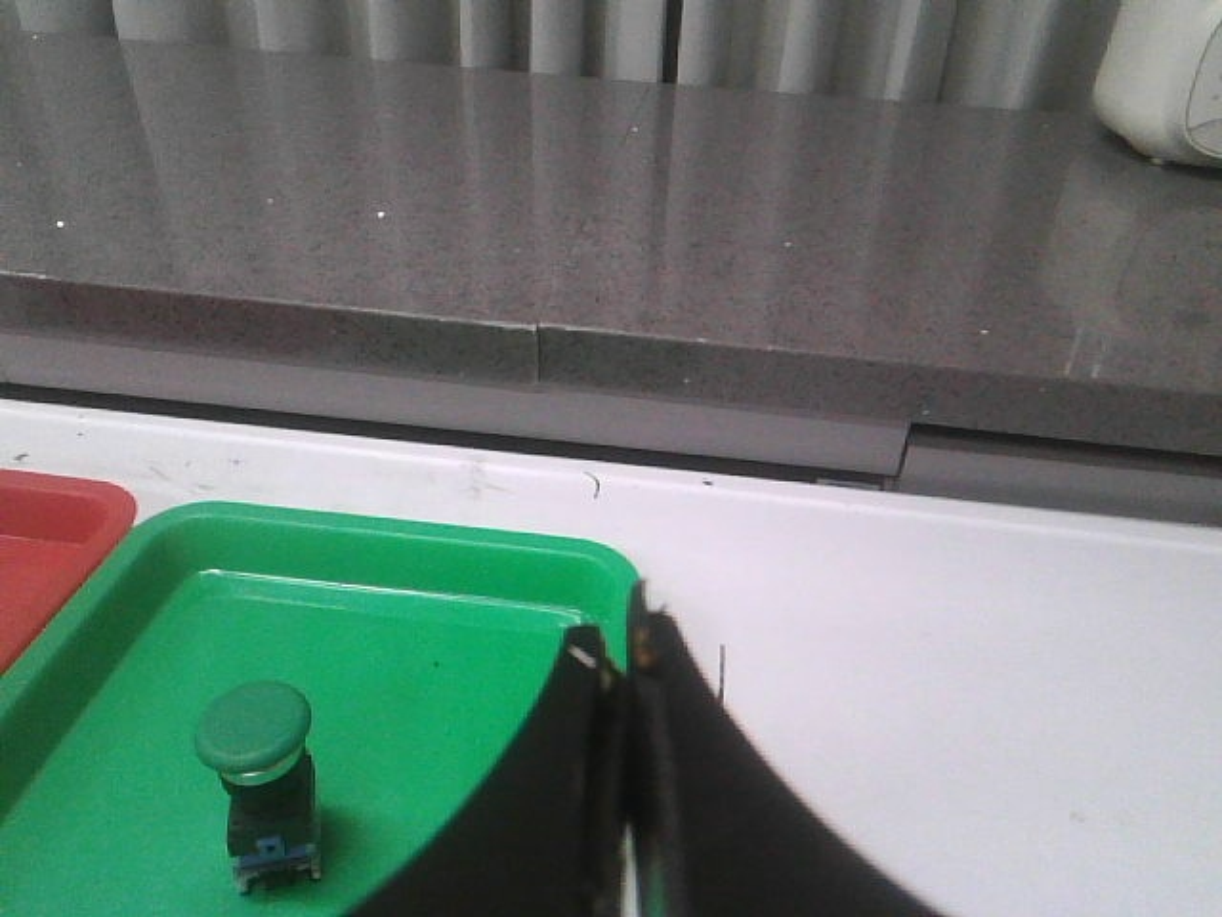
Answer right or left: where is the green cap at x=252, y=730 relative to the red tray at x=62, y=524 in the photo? Right
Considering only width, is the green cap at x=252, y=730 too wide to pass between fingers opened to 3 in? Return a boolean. False
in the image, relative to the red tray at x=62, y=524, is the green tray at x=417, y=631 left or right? Right
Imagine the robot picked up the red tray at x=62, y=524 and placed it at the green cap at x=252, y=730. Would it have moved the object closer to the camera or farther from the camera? Closer
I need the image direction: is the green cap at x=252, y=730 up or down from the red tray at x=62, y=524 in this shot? Down
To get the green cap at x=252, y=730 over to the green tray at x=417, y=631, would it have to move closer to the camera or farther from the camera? Farther
